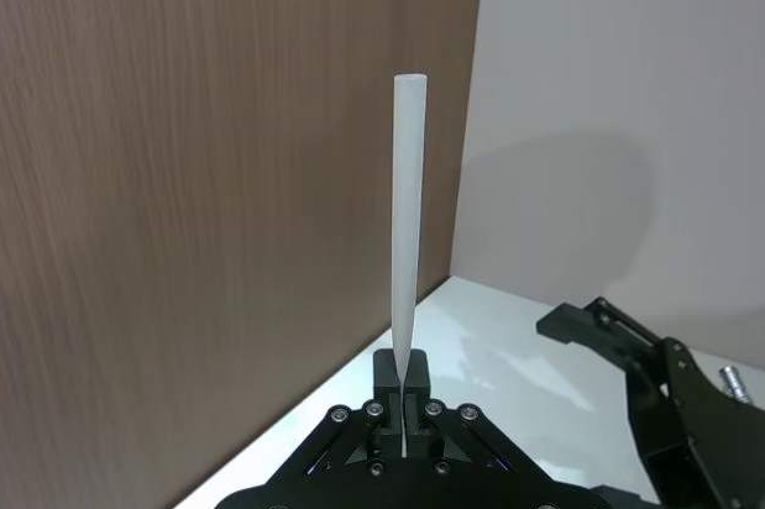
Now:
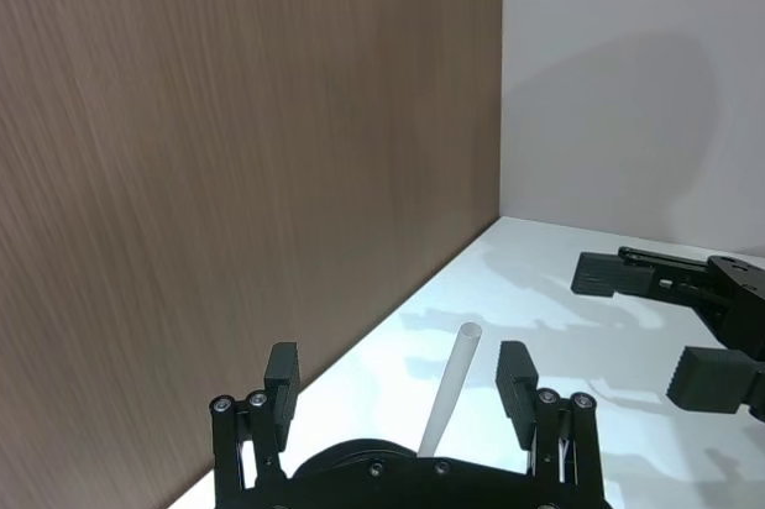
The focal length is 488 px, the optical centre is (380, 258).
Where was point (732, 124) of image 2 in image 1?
[666, 221]
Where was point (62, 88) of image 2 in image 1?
[18, 173]
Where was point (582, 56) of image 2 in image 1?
[539, 139]
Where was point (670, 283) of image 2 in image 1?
moved
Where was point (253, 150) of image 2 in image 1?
[212, 224]
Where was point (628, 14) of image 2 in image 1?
[583, 109]
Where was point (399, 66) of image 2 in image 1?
[366, 139]
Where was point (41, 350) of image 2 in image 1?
out of view
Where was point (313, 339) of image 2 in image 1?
[253, 402]
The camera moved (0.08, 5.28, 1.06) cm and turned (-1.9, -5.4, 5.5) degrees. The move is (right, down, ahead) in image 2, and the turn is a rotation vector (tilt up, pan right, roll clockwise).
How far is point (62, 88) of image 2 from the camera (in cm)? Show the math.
Same point in image 1: (18, 173)
Lens distortion: small
Without the rotation = (18, 173) rotated by (1.9, 5.4, -5.5) degrees = (77, 193)
Parallax in y = 193 - 88 = 105 px
Pixels from centre = 193 - 258 = -65 px
Depth = (focal length · move down - pixels from centre · move ahead) / parallax = (488 · 5.28 - (-65) · 1.06) / 105 = (2576.64 - (-68.9)) / 105 = 2645.54 / 105 = 25.2 cm
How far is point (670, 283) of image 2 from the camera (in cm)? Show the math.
Same point in image 1: it moved, so can't triangulate
Depth ≈ 21.5 cm
